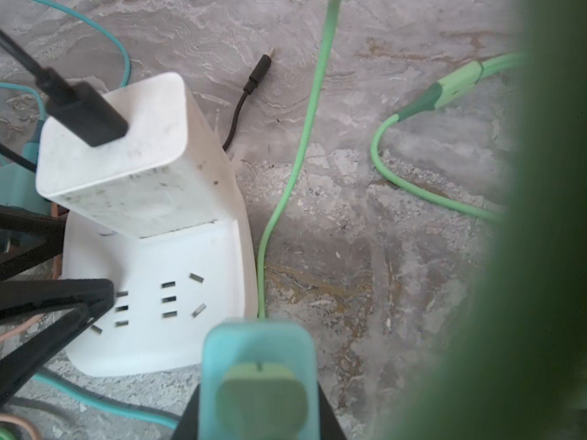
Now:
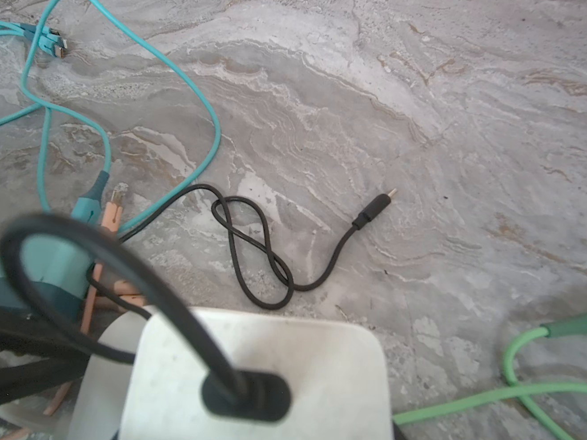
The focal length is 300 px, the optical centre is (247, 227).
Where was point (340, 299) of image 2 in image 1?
[244, 154]
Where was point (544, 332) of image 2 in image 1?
[396, 117]
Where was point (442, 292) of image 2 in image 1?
[325, 119]
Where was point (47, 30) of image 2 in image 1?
out of view
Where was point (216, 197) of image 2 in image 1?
hidden
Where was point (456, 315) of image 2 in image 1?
[338, 133]
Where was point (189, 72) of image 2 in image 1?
[95, 17]
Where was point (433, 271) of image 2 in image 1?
[316, 105]
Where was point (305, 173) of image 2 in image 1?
[203, 65]
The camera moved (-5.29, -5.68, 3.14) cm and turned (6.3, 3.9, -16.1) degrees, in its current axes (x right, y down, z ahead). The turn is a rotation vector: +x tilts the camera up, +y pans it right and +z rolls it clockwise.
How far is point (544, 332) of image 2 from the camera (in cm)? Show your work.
In image 1: (396, 117)
Lens distortion: small, but non-square pixels can throw off triangulation
Depth by eye ≈ 12.8 cm
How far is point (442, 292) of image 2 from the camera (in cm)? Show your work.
In image 1: (325, 119)
Lens distortion: small, but non-square pixels can throw off triangulation
Depth by eye ≈ 15.0 cm
